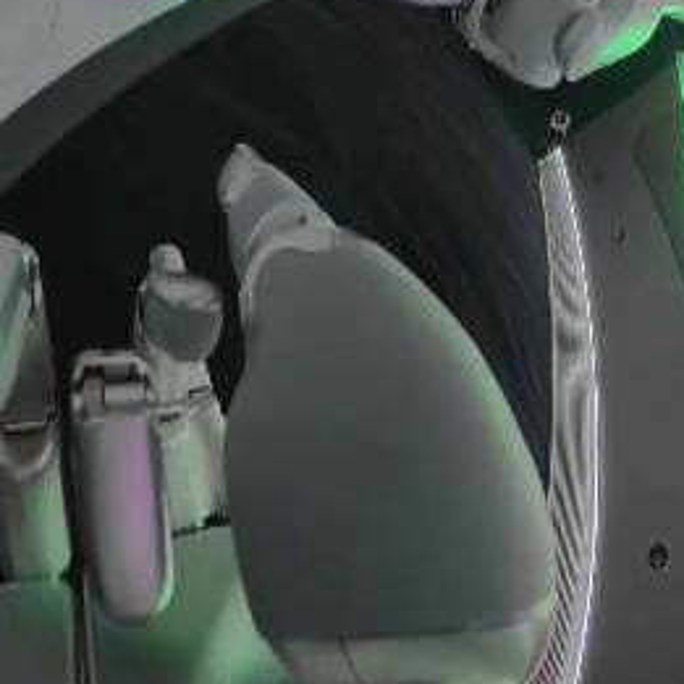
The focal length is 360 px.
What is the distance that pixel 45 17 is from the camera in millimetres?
115

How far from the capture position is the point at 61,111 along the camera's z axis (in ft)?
0.626

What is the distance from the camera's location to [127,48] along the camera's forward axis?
21.9 cm

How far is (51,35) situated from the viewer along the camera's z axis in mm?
128

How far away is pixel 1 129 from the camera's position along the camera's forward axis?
0.140 m

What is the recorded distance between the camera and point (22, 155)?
0.578 ft

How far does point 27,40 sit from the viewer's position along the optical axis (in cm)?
11.4
